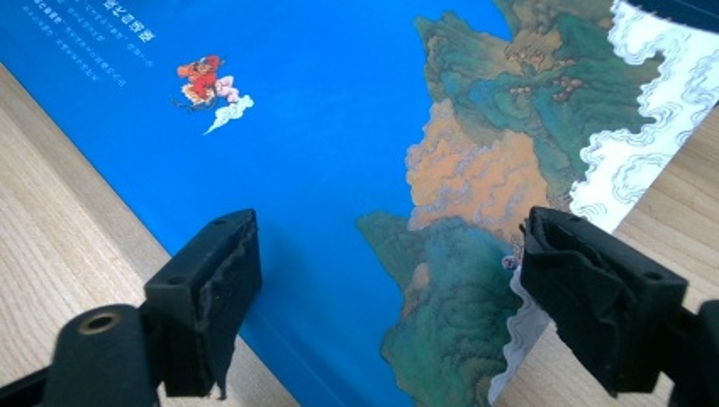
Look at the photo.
[request] Is it the case that the spot at (718, 216) is closer to the camera than the spot at (631, 255)? Yes or no?
[reply] no
[request] Give me the depth of the cover located at (324, 128). Measure in inches.
[reply] about 4 in
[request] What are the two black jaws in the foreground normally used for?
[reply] Gripping and holding objects
[request] Guess how far the spot at (102, 265) is from the lens. Measure in inches.
[reply] about 5 in
[request] Give me the depth of the spot at (128, 253). Measure in inches.
[reply] about 5 in
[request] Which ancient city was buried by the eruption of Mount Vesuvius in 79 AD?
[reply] Pompeii was buried by the eruption, along with nearby towns such as Herculaneum.
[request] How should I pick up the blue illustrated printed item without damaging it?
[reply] Hold it gently by its edges and avoid creasing or bending it.
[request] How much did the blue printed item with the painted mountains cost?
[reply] Can't tell from the photo
